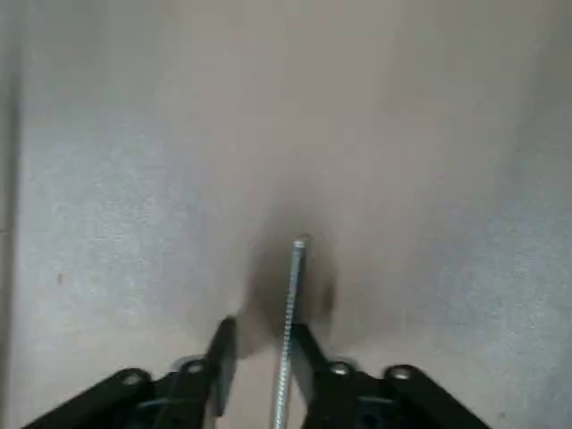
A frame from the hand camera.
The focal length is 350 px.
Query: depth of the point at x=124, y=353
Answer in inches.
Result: About 6.3 inches.
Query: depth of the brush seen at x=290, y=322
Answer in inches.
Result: About 5.8 inches.
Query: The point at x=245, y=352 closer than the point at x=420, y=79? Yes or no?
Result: No.
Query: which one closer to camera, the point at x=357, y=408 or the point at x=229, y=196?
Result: The point at x=357, y=408.
